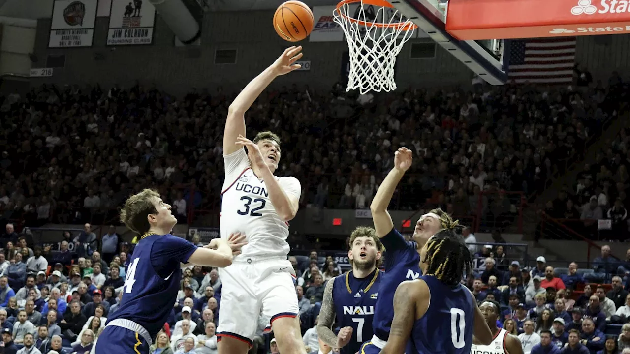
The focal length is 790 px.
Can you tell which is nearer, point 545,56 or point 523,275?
point 523,275

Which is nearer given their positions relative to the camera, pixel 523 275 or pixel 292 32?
pixel 292 32

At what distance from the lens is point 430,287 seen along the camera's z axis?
4344mm

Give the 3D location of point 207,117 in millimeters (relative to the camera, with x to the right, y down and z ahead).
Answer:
(-3367, -1857, 24797)

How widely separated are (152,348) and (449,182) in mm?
9037

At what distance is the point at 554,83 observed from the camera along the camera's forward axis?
21.5 meters

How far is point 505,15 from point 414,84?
1691 cm

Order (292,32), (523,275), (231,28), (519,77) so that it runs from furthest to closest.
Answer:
(231,28), (519,77), (523,275), (292,32)

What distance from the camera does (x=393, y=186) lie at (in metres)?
5.69

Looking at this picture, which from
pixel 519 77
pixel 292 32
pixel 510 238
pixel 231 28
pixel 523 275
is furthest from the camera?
pixel 231 28

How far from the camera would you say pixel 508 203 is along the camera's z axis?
18.2 m

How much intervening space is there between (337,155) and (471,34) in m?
13.9

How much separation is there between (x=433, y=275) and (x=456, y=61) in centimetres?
2000

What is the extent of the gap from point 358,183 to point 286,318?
14.9 m

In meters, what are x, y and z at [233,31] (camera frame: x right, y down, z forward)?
(-2.78, -4.95, 26.89)

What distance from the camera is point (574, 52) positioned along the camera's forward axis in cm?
2130

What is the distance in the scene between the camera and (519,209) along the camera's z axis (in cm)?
1839

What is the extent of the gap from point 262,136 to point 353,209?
14.2m

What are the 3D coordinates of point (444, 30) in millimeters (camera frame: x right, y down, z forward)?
(1288, -1459, 7867)

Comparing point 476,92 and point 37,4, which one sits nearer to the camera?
point 476,92

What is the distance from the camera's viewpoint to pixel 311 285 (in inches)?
564

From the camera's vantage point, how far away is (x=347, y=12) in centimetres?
902

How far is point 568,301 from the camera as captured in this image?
1278cm
